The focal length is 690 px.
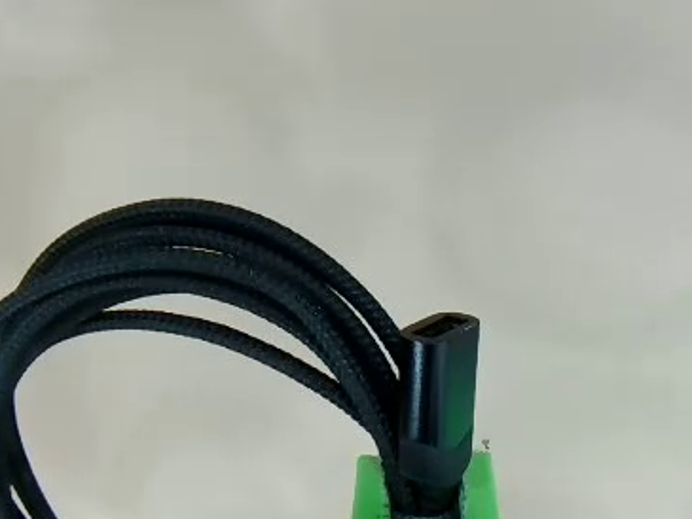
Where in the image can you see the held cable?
[181, 260]

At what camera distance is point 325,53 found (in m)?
0.275

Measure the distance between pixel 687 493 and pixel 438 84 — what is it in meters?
0.234

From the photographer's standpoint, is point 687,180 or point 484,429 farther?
point 484,429

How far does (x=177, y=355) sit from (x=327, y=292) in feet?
0.703

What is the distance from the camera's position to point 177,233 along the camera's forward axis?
0.139 m

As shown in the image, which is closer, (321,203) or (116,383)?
(321,203)

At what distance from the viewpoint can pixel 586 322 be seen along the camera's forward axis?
28.8 centimetres

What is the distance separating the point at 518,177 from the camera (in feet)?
0.903

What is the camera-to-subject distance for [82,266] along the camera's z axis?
139mm

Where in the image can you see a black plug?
(440, 383)

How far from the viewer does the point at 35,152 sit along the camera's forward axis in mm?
313

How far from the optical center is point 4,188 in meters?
0.322

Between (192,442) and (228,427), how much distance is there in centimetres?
2.4

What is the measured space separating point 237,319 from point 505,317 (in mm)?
122

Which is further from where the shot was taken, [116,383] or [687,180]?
[116,383]

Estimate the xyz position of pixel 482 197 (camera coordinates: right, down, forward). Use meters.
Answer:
(0.056, -0.026, 0.281)

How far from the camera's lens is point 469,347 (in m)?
0.125

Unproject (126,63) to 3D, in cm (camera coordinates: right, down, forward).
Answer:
(-10.0, -8.9, 29.2)
